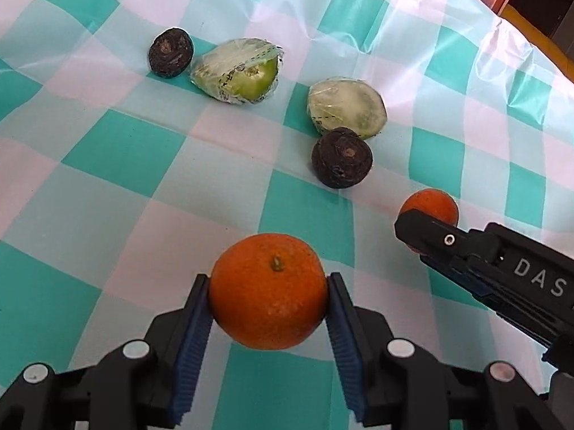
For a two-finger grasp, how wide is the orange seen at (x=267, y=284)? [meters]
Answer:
0.037
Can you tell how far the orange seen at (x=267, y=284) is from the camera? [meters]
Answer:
0.100
